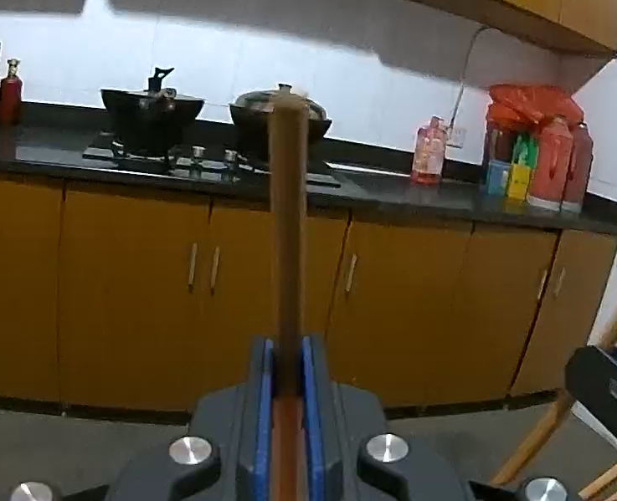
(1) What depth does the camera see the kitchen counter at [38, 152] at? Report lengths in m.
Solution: About 1.24m
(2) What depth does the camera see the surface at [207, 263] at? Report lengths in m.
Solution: About 1.34m
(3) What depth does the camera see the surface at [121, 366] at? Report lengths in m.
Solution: About 1.36m
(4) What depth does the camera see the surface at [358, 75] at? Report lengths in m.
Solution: About 1.88m
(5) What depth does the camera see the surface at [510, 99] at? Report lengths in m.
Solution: About 1.97m
